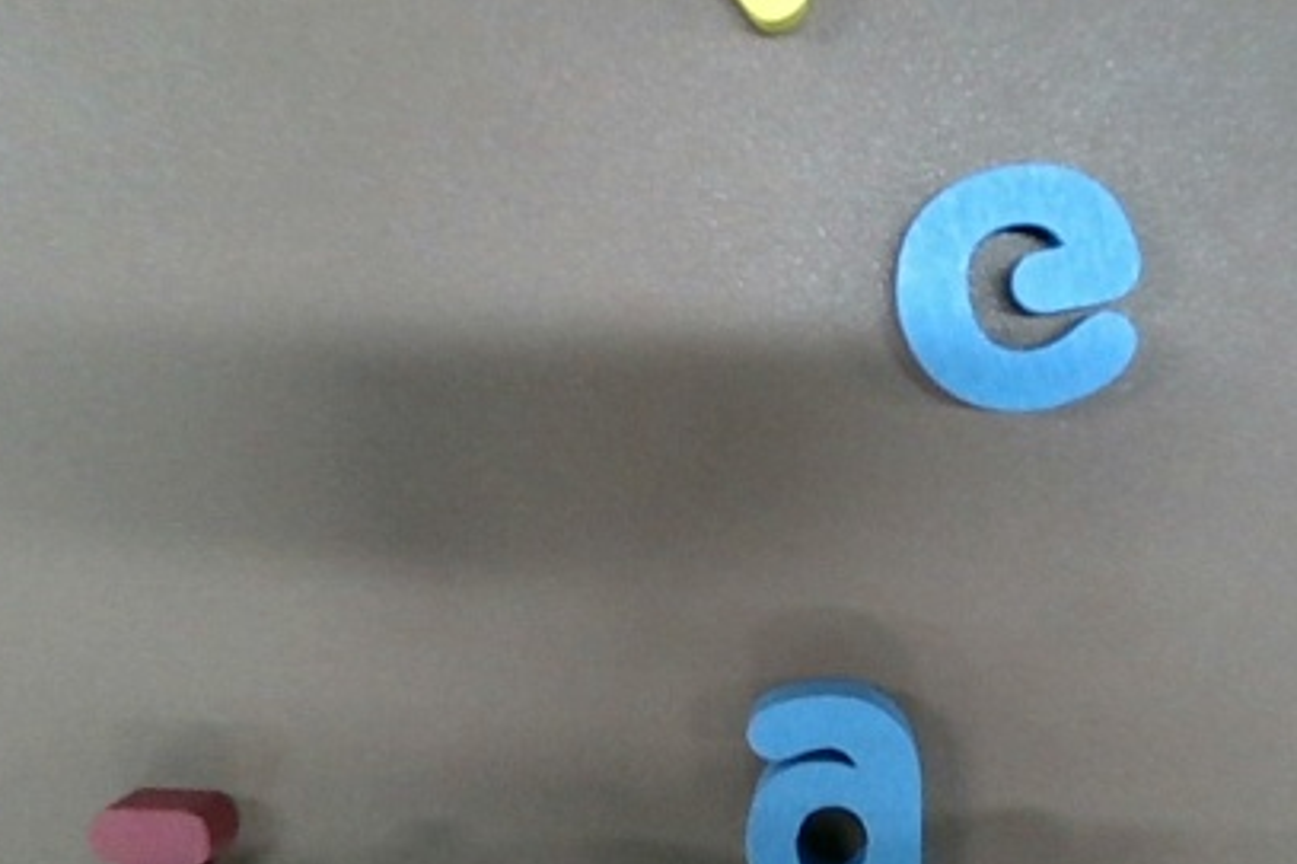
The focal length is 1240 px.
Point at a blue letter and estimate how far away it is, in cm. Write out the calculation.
Position in the image: (1091, 263)
Endpoints: (897, 286), (1132, 286)
Size in the image = 1132 - 897 = 235 px
Actual size ≈ 2.9 cm
Depth = focal length · actual size / size in the image = 1240 · 2.9 / 235 = 15.3 cm
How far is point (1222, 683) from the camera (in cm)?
16.8
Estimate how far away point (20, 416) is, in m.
0.17
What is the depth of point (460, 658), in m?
0.17
